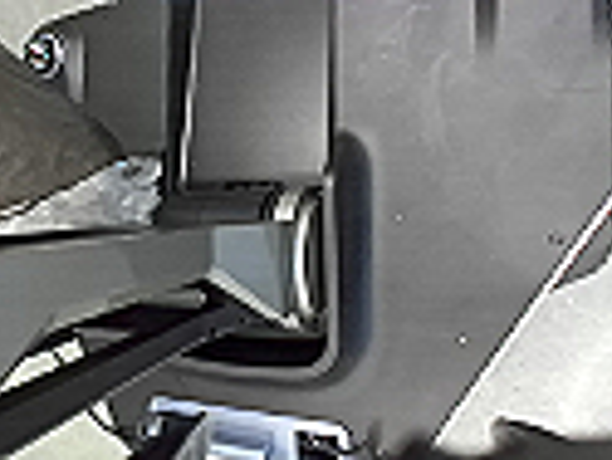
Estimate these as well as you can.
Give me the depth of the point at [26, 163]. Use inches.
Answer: About 11.1 inches
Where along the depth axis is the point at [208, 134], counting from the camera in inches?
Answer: About 19.5 inches
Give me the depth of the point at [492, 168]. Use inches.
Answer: About 14.5 inches
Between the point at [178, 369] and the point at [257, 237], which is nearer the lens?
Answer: The point at [257, 237]
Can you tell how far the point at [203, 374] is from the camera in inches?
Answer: About 16.9 inches
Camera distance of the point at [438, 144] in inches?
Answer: About 15.0 inches
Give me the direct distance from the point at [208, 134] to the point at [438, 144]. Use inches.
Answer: About 10.0 inches
